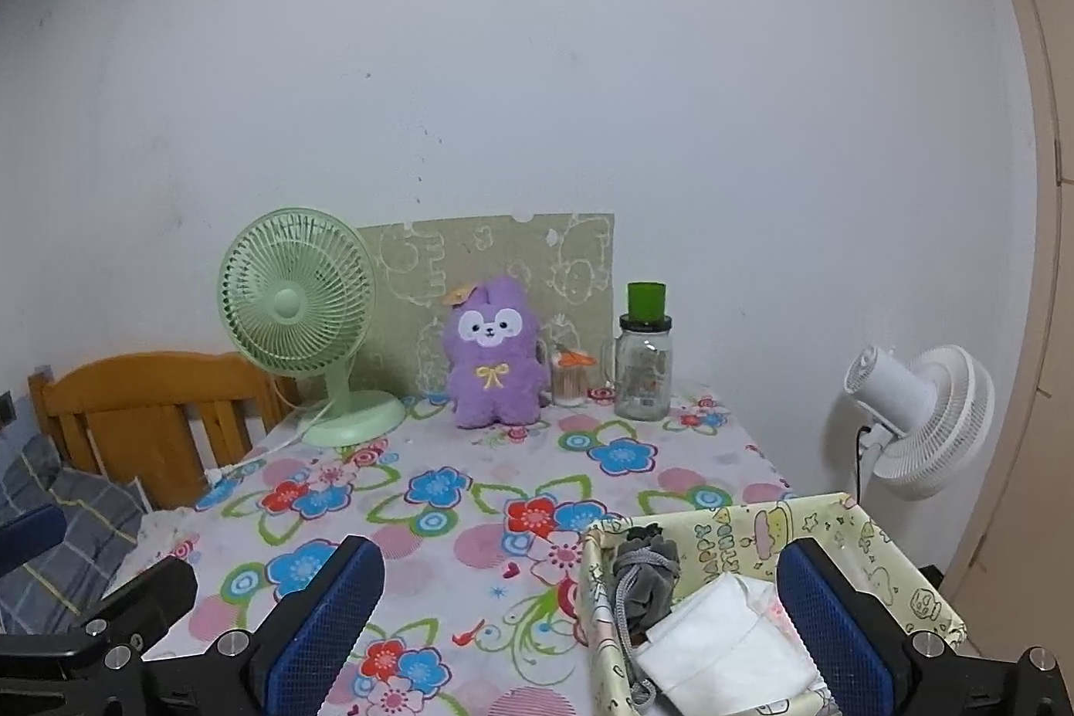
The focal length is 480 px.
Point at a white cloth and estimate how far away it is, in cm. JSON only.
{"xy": [718, 655], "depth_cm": 21.3}
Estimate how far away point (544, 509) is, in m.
0.473
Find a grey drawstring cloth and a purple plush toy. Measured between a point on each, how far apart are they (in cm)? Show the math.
Grey drawstring cloth: pixel (645, 568), depth ≈ 24.1 cm
Purple plush toy: pixel (490, 334), depth ≈ 64.8 cm
Difference in the image plane ≈ 24.3 cm
Depth difference = 64.8 − 24.1 = 40.7 cm
Total distance = √(difference in the image plane² + depth difference²) = √(24.3² + 40.7²) = 47.4 cm
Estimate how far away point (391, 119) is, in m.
0.601
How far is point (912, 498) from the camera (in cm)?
65.9
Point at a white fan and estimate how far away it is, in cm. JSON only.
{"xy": [932, 408], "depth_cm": 63.8}
